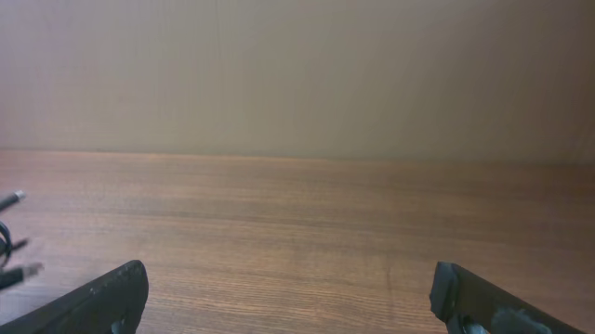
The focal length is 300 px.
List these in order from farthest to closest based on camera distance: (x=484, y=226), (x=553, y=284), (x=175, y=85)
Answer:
(x=175, y=85) → (x=484, y=226) → (x=553, y=284)

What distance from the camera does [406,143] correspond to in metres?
0.608

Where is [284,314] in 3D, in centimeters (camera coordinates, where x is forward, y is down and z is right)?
(29.5, 14.6, -0.9)

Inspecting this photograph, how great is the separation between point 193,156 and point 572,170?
748mm

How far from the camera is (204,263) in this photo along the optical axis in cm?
36.0

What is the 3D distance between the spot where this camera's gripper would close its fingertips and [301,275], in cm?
26.1

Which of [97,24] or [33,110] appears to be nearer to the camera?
[97,24]

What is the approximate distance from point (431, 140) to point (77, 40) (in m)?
0.732

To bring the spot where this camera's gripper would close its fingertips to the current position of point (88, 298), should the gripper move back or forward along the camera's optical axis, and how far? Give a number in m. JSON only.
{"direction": "back", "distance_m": 0.027}

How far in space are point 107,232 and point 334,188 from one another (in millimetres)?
348

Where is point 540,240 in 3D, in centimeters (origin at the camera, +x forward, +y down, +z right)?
(38.6, 9.7, 31.8)

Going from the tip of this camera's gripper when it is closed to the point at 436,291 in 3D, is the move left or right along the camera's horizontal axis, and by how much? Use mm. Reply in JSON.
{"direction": "right", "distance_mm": 45}

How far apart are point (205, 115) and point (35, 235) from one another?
0.343m

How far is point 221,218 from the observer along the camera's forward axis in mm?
443

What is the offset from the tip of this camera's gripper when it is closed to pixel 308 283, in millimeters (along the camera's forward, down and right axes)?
(234, 93, 15)

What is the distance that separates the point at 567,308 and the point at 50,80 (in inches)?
36.07

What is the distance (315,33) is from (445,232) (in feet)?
1.283

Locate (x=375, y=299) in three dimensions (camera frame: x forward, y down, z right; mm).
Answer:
(309, 137, 83)

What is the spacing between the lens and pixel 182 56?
583 mm

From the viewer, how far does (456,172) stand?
56.3 centimetres

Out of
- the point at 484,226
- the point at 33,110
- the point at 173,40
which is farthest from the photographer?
the point at 33,110

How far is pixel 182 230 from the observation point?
41.9cm

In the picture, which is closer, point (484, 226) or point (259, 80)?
point (484, 226)

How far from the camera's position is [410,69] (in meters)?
0.547

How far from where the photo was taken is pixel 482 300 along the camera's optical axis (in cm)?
7.2

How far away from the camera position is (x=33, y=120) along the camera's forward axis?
26.73 inches

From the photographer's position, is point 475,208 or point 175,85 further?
point 175,85
